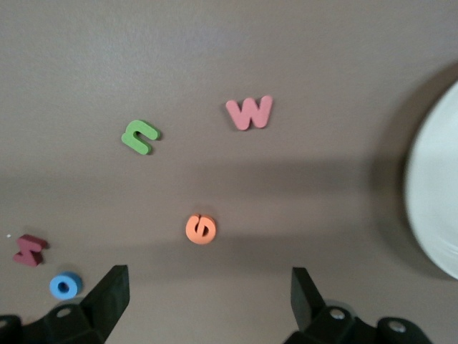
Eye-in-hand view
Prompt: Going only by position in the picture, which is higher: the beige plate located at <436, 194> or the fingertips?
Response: In the picture, the beige plate located at <436, 194> appears higher than the fingertips.

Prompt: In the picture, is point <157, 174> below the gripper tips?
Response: No.

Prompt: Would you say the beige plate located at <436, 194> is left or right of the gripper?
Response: Right, that's it.

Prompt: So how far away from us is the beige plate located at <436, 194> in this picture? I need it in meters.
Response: It's about 0.228 metres away.

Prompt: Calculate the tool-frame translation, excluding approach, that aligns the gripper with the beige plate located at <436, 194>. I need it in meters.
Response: Shift 0.183 metres right and 0.034 metres up.

